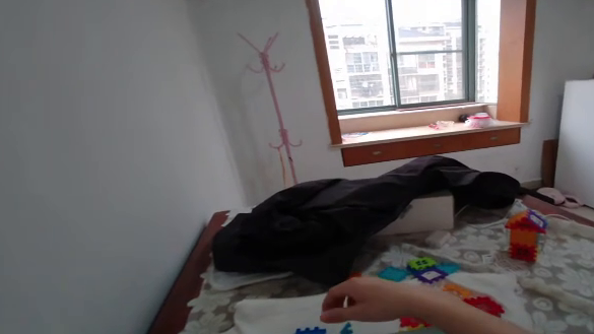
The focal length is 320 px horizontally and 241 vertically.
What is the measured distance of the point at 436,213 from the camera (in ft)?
2.436

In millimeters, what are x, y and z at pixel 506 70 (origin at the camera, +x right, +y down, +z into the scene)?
(1669, -1040, 2277)

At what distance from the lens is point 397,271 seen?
0.647 metres

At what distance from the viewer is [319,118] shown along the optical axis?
2.062 meters

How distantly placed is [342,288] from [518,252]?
430 mm

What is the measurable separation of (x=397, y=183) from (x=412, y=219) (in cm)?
12.2

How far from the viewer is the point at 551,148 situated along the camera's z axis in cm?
233.7

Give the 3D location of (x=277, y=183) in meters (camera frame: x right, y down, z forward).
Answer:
(-0.110, 0.139, 2.119)

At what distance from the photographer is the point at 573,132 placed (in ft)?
6.617

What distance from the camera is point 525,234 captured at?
0.565 m

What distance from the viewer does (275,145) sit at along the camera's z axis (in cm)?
197.4

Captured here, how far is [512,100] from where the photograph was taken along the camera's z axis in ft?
7.654

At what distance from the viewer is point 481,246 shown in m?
0.662

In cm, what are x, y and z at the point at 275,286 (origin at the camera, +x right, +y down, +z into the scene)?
(-4.0, 32.9, 70.3)

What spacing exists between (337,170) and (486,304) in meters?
1.857
